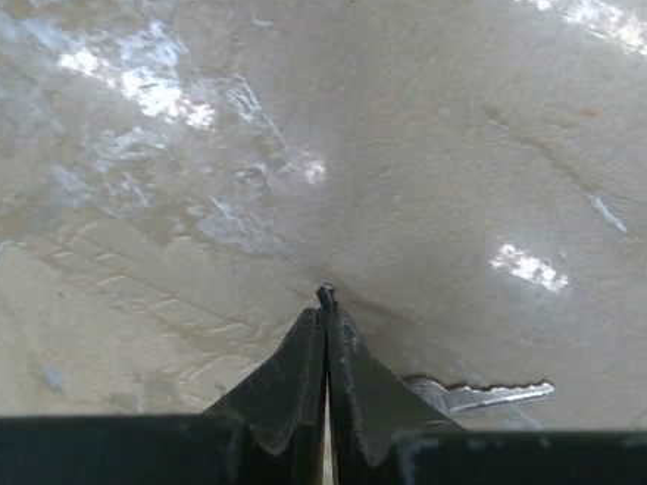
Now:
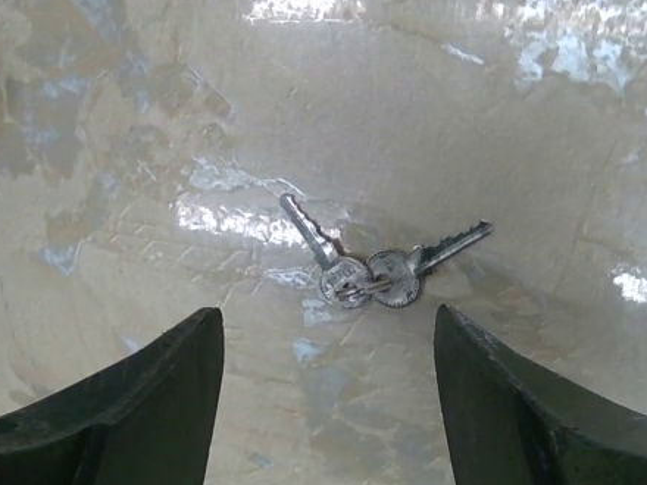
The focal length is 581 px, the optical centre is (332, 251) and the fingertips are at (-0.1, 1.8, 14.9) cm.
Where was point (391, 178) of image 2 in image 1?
[464, 310]
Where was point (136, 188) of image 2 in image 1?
[113, 206]
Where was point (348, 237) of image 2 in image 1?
[385, 351]
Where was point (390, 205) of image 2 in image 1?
[450, 335]
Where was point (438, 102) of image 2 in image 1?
[556, 252]
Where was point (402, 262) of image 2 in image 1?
[440, 394]
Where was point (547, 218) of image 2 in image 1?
[612, 400]
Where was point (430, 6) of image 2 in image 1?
[597, 146]
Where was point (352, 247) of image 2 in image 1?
[385, 360]
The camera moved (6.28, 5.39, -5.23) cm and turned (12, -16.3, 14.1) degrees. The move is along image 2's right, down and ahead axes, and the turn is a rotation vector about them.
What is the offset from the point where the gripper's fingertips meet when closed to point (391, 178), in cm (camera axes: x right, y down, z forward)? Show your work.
In image 1: (464, 310)
Lens distortion: small
With the camera's turn undone = (464, 310) rotated by (-12, 16.3, -14.1) degrees = (694, 389)
Disparity in x = 694 - 391 = 303 px
Pixels from centre = 694 - 332 = 362 px
Depth = (focal length · move right - pixels from centre · move ahead) / disparity = (581 · 6.28 - 362 · (-5.23)) / 303 = (3648.68 - (-1893.26)) / 303 = 5541.94 / 303 = 18.3 cm
Right of the camera = (x - centre x) · depth / focal length = (391 - 332) · 18.3 / 581 = 1.9 cm
Down from the camera = (y - centre y) · depth / focal length = (178 - 251) · 18.3 / 581 = -2.3 cm
Offset = (right, down, depth) - fingertips = (1.9, -2.3, 18.3) - (-0.1, 1.8, 14.9) = (2.0, -4.1, 3.4) cm
Would closing now pinch that exact spot? no
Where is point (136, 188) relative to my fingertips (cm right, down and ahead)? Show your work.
In image 1: (113, 206)
Lens distortion: small
With the camera's turn undone = (113, 206) rotated by (-12, 16.3, -14.1) degrees = (296, 359)
Disparity in y = 359 - 188 = 171 px
Pixels from centre = 359 - 251 = 108 px
Depth = (focal length · move down - pixels from centre · move ahead) / disparity = (581 · 5.39 - 108 · (-5.23)) / 171 = (3131.59 - (-564.84)) / 171 = 3696.43 / 171 = 21.6 cm
Right of the camera = (x - centre x) · depth / focal length = (136 - 332) · 21.6 / 581 = -7.3 cm
Down from the camera = (y - centre y) · depth / focal length = (188 - 251) · 21.6 / 581 = -2.3 cm
Offset = (right, down, depth) - fingertips = (-7.3, -2.3, 21.6) - (-0.1, 1.8, 14.9) = (-7.2, -4.1, 6.7) cm
Would closing now pinch that exact spot? no
